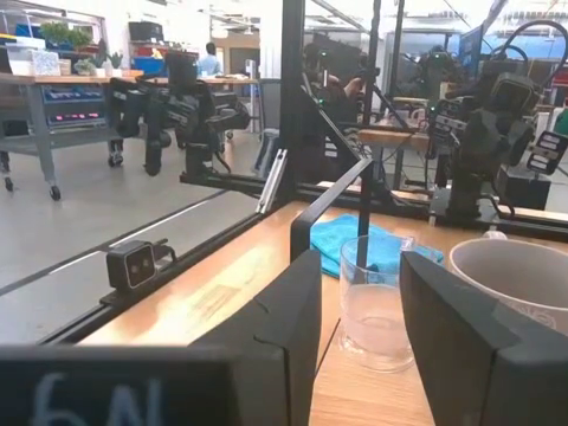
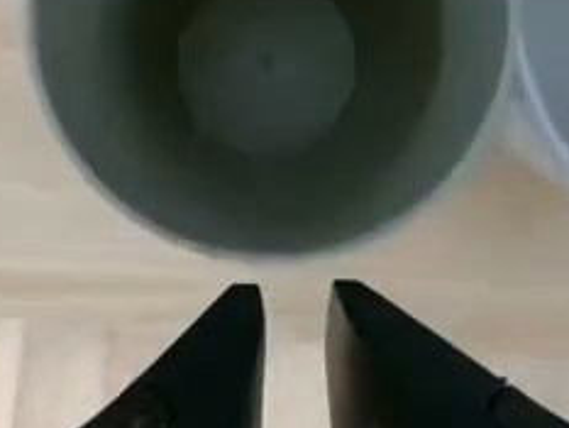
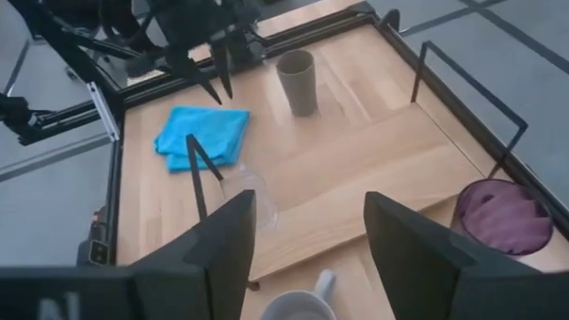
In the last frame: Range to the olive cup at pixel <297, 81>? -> around 23.2 inches
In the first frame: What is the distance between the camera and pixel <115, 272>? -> around 17.7 inches
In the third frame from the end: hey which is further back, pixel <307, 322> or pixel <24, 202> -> pixel <24, 202>
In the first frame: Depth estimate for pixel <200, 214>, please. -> around 118.6 inches
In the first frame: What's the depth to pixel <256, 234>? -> around 26.0 inches
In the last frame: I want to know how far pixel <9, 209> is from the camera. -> around 71.5 inches
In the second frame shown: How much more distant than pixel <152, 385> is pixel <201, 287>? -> around 7.3 inches
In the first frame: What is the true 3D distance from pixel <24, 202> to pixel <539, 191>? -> around 143.4 inches
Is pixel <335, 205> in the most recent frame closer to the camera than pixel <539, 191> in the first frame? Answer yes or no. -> yes
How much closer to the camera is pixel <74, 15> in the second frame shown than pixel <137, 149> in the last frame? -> 24.1 inches
